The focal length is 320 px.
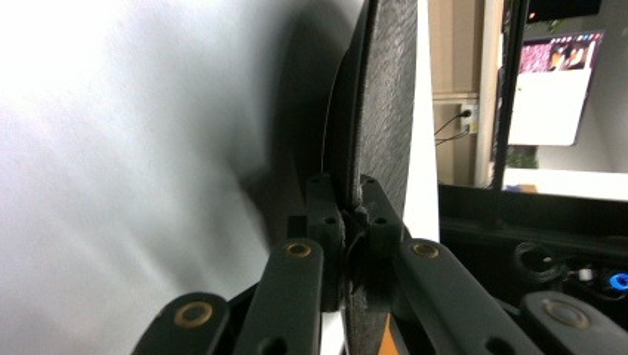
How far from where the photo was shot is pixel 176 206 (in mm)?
108

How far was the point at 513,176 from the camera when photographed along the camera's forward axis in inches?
75.85

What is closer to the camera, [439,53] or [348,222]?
[348,222]

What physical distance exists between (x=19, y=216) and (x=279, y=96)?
0.103m

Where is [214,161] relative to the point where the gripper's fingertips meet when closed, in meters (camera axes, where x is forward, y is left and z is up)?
(0.007, 0.047, 0.013)

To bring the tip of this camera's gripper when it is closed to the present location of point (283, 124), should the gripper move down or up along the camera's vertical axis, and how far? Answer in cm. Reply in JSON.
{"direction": "up", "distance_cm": 3.2}

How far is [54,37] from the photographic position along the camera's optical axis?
7.4cm

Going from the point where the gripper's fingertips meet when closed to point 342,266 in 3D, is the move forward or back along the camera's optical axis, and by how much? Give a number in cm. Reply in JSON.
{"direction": "back", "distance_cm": 3.1}

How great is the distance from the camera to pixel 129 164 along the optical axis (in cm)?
9.2

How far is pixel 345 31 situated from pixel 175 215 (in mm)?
158

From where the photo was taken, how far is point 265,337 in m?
0.049

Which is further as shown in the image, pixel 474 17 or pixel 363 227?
pixel 474 17

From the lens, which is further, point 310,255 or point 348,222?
point 348,222

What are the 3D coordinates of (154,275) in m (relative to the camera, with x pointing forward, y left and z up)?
(0.103, 0.052, -0.032)

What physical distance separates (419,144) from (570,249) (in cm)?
95.5

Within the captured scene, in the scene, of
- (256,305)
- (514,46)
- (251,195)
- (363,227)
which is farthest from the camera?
(514,46)

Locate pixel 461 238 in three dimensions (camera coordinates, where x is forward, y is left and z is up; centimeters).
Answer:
(117.9, -54.1, -22.5)

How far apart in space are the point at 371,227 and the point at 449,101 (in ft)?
4.384

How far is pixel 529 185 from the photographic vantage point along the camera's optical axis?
6.010 ft

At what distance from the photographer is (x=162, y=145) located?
0.101m

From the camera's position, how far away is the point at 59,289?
0.080 metres

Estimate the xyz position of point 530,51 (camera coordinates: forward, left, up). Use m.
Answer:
(1.273, -0.865, 0.507)

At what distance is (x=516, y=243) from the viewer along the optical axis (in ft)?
3.607

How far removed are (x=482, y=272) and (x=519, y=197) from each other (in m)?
0.302

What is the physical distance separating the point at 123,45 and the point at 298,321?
85 mm

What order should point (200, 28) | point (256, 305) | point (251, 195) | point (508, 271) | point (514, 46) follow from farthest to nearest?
point (508, 271) → point (514, 46) → point (251, 195) → point (200, 28) → point (256, 305)

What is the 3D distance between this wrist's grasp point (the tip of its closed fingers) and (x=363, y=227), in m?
0.028
